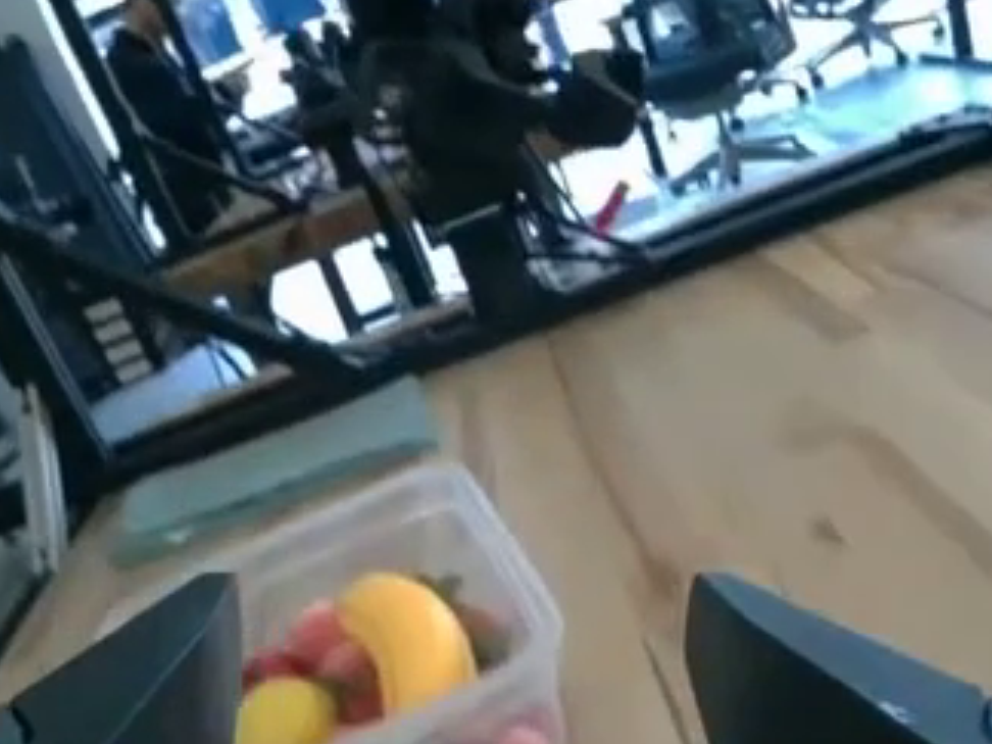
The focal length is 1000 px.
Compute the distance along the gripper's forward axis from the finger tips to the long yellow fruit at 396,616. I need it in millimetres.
About 218 mm, forward only.
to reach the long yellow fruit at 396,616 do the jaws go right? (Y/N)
N
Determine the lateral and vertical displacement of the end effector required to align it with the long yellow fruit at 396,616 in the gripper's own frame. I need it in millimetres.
The gripper should go 11 mm to the left and 126 mm down.
